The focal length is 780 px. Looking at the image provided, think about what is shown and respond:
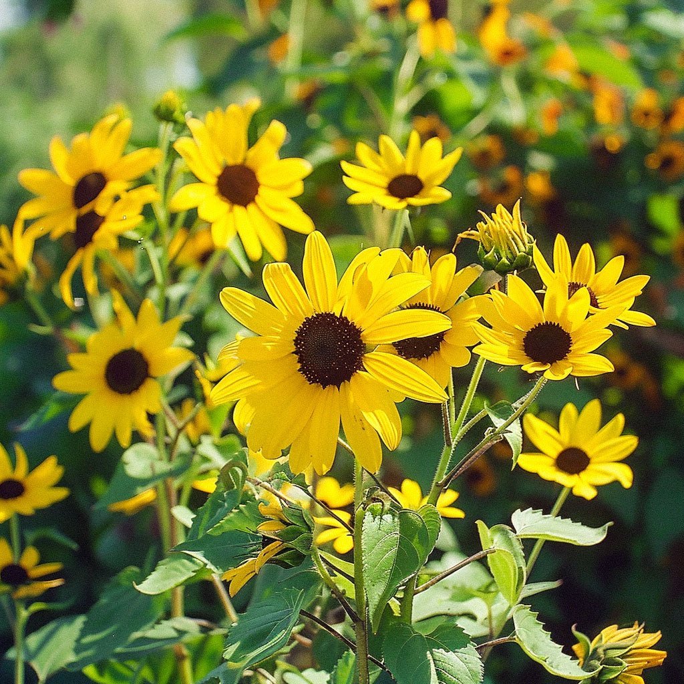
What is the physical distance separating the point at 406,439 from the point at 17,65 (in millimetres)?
10696

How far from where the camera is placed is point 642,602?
1.07 metres

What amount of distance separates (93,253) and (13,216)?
6.99 feet

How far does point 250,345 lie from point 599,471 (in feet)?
0.82

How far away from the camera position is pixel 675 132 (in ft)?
4.75

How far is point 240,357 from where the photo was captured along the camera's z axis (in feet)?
1.26

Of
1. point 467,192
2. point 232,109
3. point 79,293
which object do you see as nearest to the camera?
point 232,109

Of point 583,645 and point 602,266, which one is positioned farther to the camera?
point 602,266

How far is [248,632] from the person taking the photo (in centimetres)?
38

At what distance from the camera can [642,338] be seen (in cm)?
134

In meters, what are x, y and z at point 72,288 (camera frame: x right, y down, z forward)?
(-0.36, -0.07, 1.03)

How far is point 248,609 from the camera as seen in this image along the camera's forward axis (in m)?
0.41

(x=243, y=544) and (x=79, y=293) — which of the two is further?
(x=79, y=293)

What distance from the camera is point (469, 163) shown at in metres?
1.40

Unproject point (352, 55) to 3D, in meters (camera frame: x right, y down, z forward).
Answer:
(0.02, -0.49, 1.33)

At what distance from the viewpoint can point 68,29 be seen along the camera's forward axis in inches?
301

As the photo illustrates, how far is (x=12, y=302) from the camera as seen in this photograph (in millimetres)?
918

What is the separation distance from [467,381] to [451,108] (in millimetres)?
544

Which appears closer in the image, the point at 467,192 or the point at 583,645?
the point at 583,645

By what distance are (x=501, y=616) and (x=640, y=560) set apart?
72 cm

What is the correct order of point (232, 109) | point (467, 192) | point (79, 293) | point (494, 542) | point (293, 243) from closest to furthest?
1. point (494, 542)
2. point (232, 109)
3. point (293, 243)
4. point (79, 293)
5. point (467, 192)

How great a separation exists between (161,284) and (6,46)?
11.0 m

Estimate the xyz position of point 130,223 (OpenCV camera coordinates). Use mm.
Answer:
(-149, -84, 549)
